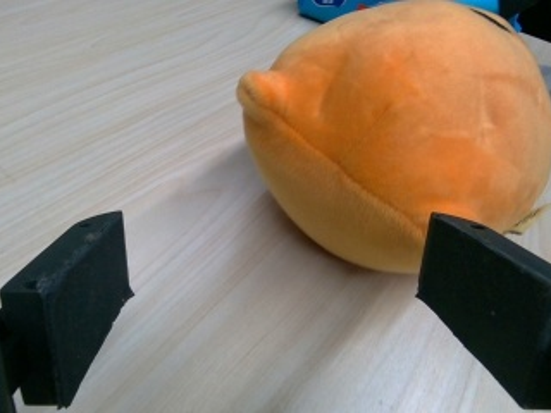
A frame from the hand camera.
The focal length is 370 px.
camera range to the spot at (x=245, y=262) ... 19 centimeters
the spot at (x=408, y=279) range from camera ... 20 centimeters
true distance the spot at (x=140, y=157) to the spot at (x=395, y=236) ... 15 centimeters
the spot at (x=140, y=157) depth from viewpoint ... 22 centimeters
